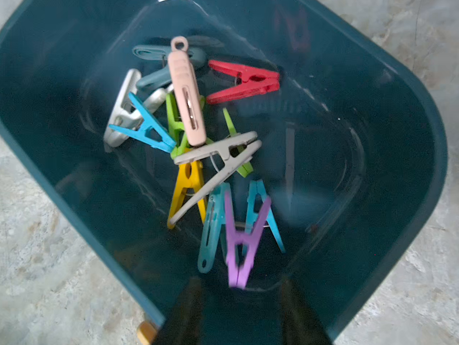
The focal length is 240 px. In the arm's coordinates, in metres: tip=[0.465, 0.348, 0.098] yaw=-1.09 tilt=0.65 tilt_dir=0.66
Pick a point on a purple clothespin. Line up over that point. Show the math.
Purple clothespin: pixel (241, 238)
Going straight down, the gripper lands at: (247, 255)
Error right in the image ≈ -0.003 m
Error up in the image ≈ 0.009 m
Image right, in the arm's axes = (cos(yaw), sin(yaw)) = (cos(-1.09), sin(-1.09)) = (0.462, -0.887)
Image up, in the arm's axes = (-sin(yaw), cos(yaw)) = (0.887, 0.462)
Move = error right · image right + error up · image up = -0.003 · (0.462, -0.887) + 0.009 · (0.887, 0.462) = (0.007, 0.007) m
Goal = tip + move = (0.465, 0.348) + (0.007, 0.007) = (0.472, 0.355) m
Distance to move = √(0.007² + 0.007²) = 0.010 m
Lined up already (within 0.02 m)? 0.010 < 0.02, so yes
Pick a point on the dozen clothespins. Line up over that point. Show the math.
Dozen clothespins: pixel (184, 99)
Going straight down, the gripper lands at: (247, 255)
Error right in the image ≈ -0.042 m
Error up in the image ≈ 0.095 m
Image right, in the arm's axes = (cos(yaw), sin(yaw)) = (cos(-1.09), sin(-1.09)) = (0.462, -0.887)
Image up, in the arm's axes = (-sin(yaw), cos(yaw)) = (0.887, 0.462)
Move = error right · image right + error up · image up = -0.042 · (0.462, -0.887) + 0.095 · (0.887, 0.462) = (0.065, 0.081) m
Goal = tip + move = (0.465, 0.348) + (0.065, 0.081) = (0.530, 0.429) m
Distance to move = √(0.065² + 0.081²) = 0.104 m
Lined up already (within 0.02 m)? 0.104 ≥ 0.02, so no
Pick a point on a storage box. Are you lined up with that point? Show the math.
Storage box: pixel (40, 62)
Going straight down, the gripper lands at: (247, 255)
Error right in the image ≈ -0.152 m
Error up in the image ≈ 0.123 m
Image right, in the arm's axes = (cos(yaw), sin(yaw)) = (cos(-1.09), sin(-1.09)) = (0.462, -0.887)
Image up, in the arm's axes = (-sin(yaw), cos(yaw)) = (0.887, 0.462)
Move = error right · image right + error up · image up = -0.152 · (0.462, -0.887) + 0.123 · (0.887, 0.462) = (0.039, 0.192) m
Goal = tip + move = (0.465, 0.348) + (0.039, 0.192) = (0.504, 0.540) m
Distance to move = √(0.039² + 0.192²) = 0.196 m
Lined up (within 0.02 m)? 0.196 ≥ 0.02, so no
